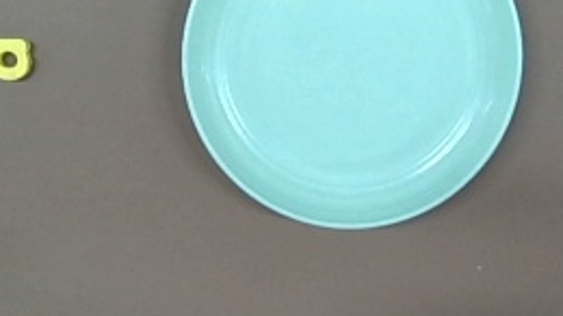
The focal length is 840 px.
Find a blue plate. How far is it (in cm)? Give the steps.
Position in the image: (351, 48)
Edge pixels: (182, 58), (520, 58)
Span in pixels = 520 - 182 = 338 px
Real span ≈ 19.9 cm
Distance from the camera = focal length · real span / span in pixels = 840 · 19.9 / 338 = 49.5 cm
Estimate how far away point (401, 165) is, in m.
0.523
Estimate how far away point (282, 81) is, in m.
0.510
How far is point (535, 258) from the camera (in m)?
0.544
